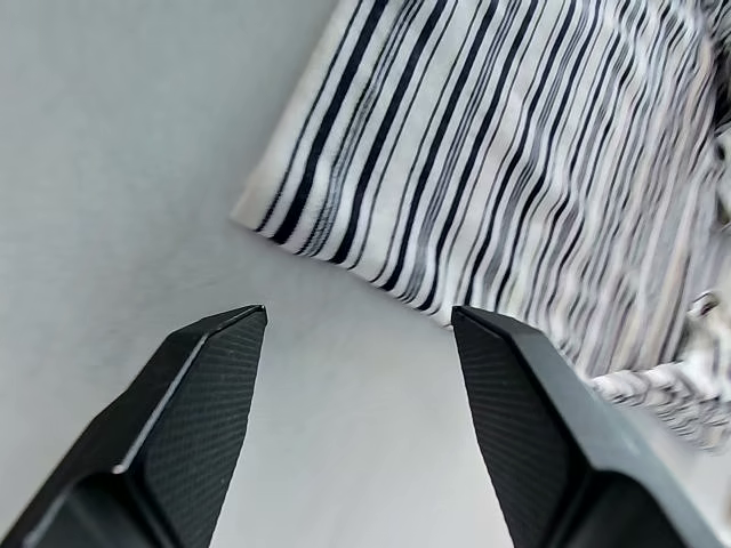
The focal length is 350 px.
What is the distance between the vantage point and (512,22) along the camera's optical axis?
147mm

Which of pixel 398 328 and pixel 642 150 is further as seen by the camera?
pixel 642 150

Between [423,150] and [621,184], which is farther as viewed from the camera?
[621,184]

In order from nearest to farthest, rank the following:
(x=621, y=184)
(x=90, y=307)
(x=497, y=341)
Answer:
(x=497, y=341) < (x=90, y=307) < (x=621, y=184)

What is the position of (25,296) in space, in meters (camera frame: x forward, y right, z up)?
(0.090, -0.088, 0.000)

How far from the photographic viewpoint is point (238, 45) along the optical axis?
0.11 meters

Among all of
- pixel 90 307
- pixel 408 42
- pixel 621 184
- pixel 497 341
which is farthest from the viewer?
pixel 621 184

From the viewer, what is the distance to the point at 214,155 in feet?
0.35

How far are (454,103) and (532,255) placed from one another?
0.267 feet

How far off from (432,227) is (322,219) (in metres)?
0.05

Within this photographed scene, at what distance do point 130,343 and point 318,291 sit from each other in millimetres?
59

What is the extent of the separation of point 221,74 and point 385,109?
5.4 centimetres

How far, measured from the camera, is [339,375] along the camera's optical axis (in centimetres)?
13.6

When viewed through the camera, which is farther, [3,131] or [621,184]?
[621,184]

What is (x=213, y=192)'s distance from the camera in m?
0.11

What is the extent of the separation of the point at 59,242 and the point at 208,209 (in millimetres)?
38

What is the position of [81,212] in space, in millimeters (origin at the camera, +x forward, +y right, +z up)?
(94, -76, 22)

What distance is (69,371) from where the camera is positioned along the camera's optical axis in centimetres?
9.5

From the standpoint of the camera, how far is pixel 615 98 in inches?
7.37

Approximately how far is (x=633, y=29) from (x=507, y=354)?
0.24m

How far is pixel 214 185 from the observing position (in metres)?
0.11

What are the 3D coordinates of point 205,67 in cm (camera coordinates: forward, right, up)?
(10.4, -4.7, 6.8)

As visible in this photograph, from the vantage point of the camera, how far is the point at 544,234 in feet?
0.57
